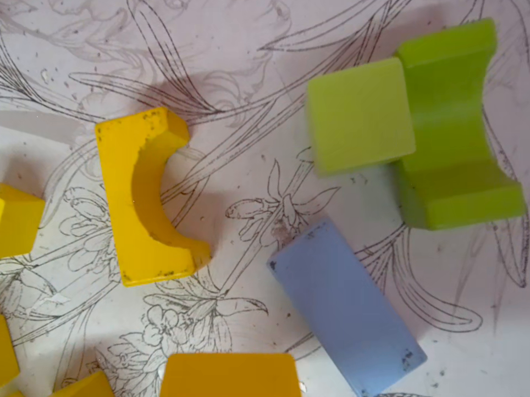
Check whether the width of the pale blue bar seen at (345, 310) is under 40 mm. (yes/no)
Yes
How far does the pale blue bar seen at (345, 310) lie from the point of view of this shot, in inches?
That's 5.4 in.
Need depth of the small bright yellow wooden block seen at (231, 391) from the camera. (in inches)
It's 3.2 in away.
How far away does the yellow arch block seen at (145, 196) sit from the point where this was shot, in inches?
The depth is 5.8 in.
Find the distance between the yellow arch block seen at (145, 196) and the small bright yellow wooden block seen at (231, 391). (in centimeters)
It comes to 8.7 cm.
